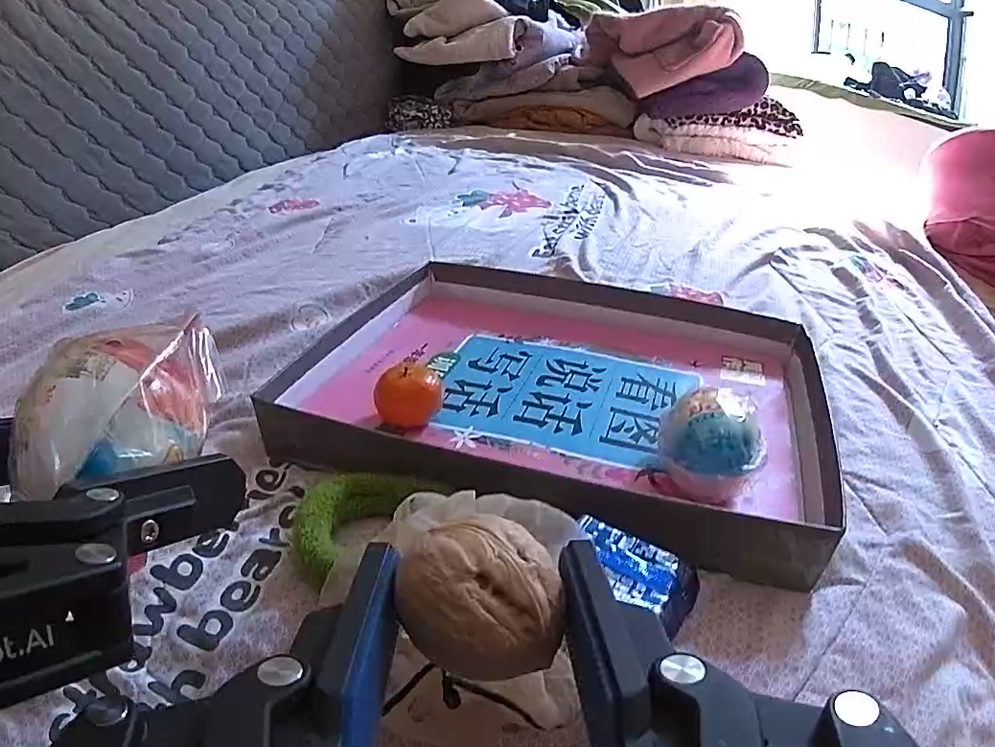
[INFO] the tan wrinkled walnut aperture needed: 3.0 cm
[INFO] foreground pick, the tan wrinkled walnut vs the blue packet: the tan wrinkled walnut
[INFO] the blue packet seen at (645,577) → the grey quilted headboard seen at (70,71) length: 91.7 cm
